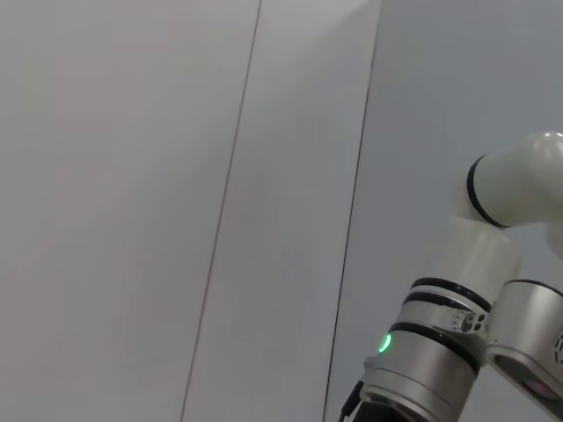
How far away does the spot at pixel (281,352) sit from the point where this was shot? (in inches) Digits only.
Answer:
32.0
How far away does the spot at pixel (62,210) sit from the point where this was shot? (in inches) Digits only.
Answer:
19.1
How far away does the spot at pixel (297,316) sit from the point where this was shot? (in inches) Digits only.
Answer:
33.6
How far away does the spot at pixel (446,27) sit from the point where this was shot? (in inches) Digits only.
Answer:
41.2
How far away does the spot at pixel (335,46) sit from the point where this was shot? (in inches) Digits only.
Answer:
37.5
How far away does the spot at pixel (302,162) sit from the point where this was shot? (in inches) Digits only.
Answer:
33.9
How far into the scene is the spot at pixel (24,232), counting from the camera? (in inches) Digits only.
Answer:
17.8
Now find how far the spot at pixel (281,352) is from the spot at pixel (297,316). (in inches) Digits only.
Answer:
2.7
